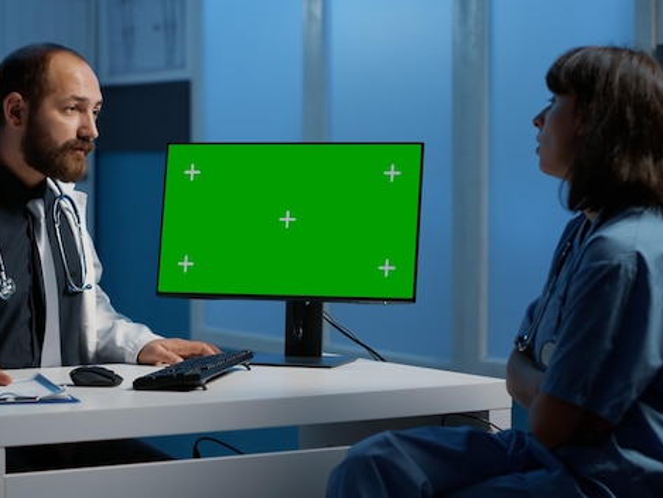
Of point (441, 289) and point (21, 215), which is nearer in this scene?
point (21, 215)

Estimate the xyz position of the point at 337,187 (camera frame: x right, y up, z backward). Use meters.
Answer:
(0.01, 0.12, -2.45)

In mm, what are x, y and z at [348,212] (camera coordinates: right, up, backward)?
(33, 71, -2451)

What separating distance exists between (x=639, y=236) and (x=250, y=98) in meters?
2.62

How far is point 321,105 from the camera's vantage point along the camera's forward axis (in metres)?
3.82

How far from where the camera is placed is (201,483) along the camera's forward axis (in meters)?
1.88

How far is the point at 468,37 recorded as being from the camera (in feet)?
11.0

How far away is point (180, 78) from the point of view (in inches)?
174

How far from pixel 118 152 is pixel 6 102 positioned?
2151mm

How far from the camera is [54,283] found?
250cm

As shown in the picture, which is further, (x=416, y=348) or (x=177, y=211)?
(x=416, y=348)

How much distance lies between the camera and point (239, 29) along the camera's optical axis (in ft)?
13.8

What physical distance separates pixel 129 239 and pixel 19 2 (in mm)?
956

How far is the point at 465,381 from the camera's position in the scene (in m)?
2.18

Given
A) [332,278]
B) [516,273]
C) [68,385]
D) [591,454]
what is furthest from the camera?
[516,273]

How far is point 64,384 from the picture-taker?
2.07m

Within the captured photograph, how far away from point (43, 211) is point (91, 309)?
0.73 feet

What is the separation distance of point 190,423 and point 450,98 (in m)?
1.82

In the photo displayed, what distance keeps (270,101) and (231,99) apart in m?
0.23

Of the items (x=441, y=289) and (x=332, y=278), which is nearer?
(x=332, y=278)

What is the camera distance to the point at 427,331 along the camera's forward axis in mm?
3540

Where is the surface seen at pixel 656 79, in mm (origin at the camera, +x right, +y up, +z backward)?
(464, 241, -1784)

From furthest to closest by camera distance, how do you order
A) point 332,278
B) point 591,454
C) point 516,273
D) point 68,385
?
point 516,273 → point 332,278 → point 68,385 → point 591,454
